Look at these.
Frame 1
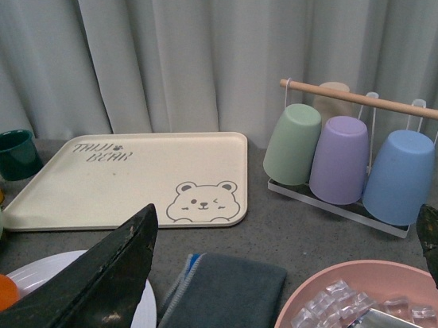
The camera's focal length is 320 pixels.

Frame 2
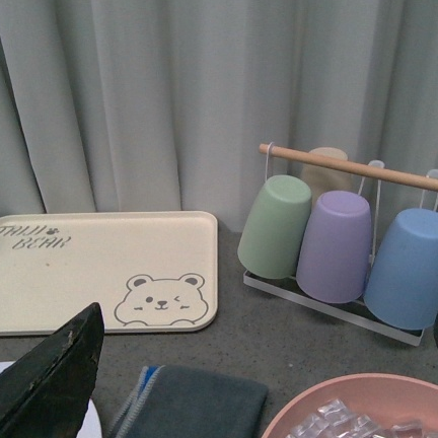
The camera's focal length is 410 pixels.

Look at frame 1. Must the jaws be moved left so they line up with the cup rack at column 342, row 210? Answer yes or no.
No.
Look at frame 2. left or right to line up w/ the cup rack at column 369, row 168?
Right.
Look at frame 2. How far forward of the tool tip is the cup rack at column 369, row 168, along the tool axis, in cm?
36.6 centimeters.
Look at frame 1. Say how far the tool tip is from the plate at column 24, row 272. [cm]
42.2 centimeters.
